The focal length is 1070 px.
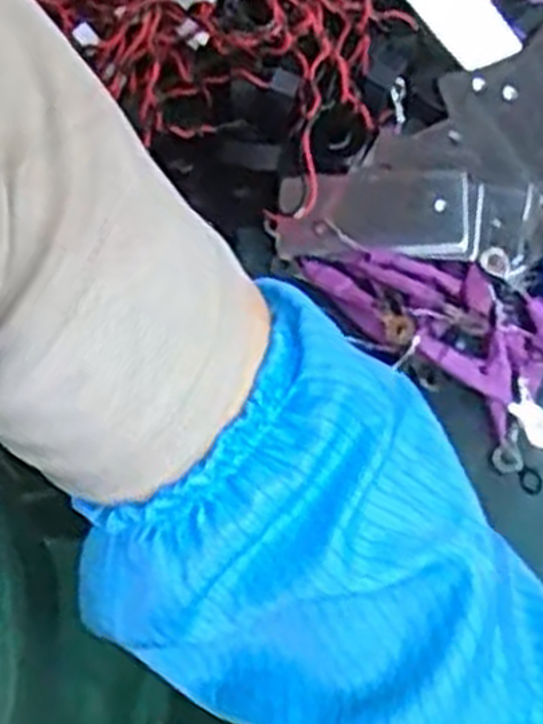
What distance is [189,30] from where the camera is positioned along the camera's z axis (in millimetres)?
496

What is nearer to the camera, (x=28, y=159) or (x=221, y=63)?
(x=28, y=159)

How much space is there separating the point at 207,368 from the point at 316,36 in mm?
268

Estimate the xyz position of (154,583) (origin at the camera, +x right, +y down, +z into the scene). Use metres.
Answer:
(-0.032, 0.061, 0.308)

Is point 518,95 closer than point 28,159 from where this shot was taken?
No

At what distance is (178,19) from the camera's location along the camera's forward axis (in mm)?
492

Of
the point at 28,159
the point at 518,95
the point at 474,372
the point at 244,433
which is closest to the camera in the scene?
the point at 28,159

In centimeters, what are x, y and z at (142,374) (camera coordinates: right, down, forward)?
(-3.3, 0.3, 28.1)

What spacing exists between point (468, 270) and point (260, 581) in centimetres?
22.6

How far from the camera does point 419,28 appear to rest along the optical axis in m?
0.550

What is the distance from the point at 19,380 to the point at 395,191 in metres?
0.293

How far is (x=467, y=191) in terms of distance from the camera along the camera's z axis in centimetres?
49.4

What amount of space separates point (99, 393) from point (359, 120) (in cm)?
29.8

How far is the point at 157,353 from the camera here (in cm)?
28.4

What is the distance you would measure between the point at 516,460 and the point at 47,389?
0.264 meters

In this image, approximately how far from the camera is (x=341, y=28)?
1.699 feet

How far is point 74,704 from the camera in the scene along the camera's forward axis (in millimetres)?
464

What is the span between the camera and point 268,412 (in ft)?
0.983

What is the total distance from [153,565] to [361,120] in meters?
0.291

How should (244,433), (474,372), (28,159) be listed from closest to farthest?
(28,159) → (244,433) → (474,372)

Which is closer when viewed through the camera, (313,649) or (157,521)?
(157,521)

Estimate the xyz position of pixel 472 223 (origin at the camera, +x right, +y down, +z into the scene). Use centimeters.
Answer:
(9.4, -6.5, 49.0)

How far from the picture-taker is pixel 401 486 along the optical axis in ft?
1.078
